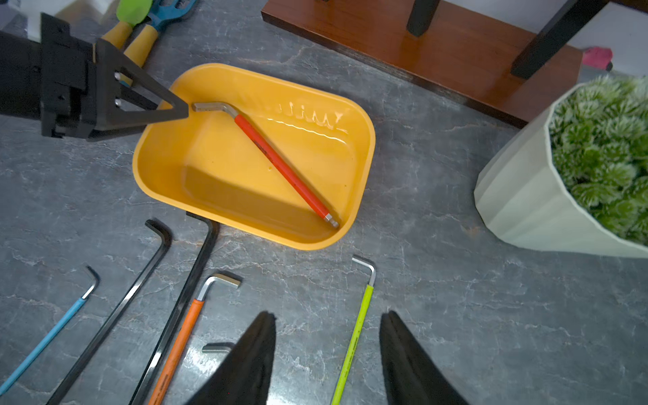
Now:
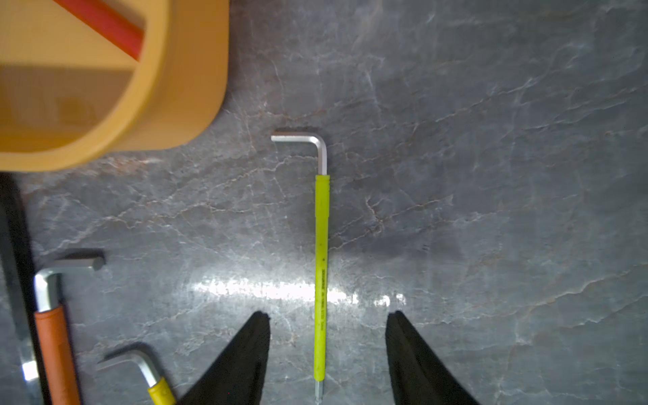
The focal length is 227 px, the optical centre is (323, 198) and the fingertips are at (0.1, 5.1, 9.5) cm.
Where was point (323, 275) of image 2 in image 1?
[355, 341]
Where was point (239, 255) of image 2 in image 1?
[312, 311]
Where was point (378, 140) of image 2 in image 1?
[400, 279]
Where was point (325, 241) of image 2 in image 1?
[362, 321]
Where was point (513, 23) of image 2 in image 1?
[469, 252]
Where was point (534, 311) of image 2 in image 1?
out of view
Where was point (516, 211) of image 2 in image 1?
[463, 346]
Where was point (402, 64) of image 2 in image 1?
[418, 250]
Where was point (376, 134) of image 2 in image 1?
[400, 276]
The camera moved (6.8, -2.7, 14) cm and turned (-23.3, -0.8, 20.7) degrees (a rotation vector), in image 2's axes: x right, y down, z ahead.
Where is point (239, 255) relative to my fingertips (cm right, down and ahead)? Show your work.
Same point in image 1: (312, 311)
Lens distortion: small
Without the rotation = (312, 311) rotated by (23.3, 0.8, -20.7) degrees = (337, 209)
Parallax in x = 337 - 239 = 98 px
Pixels from centre = 337 - 323 = 14 px
Depth = (focal length * move right - pixels from centre * move ahead) / parallax = (227 * 6.8 - 14 * 14) / 98 = (1543.6 - 196) / 98 = 1347.6 / 98 = 13.8 cm
Right of the camera ~ -5.1 cm
Down from the camera ~ 3.2 cm
From the fingertips = (right, down, depth) - fingertips = (-5.1, 3.2, 13.8) - (0.1, 5.1, 9.5) = (-5.2, -1.9, 4.3) cm
Between the fingers? no
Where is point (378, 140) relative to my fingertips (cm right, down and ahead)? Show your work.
Same point in image 1: (400, 279)
Lens distortion: small, but non-square pixels can throw off triangulation
Depth ~ 13.1 cm
Right of the camera ~ 3.2 cm
Down from the camera ~ -3.1 cm
From the fingertips = (right, down, depth) - fingertips = (3.2, -3.1, 13.1) - (0.1, 5.1, 9.5) = (3.1, -8.2, 3.6) cm
Between the fingers? no
